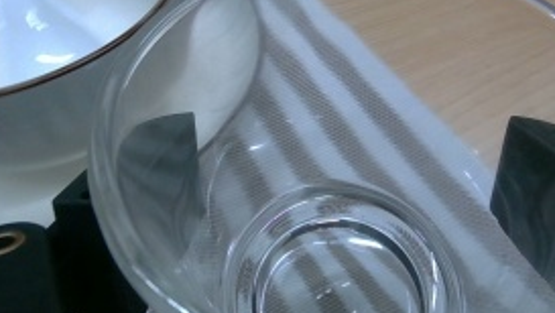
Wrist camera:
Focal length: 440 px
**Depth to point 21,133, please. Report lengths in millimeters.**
133

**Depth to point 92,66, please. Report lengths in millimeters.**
108

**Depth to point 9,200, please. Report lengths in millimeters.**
178

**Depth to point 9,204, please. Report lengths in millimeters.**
177

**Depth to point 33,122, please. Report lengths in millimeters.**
131

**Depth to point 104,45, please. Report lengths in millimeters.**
111

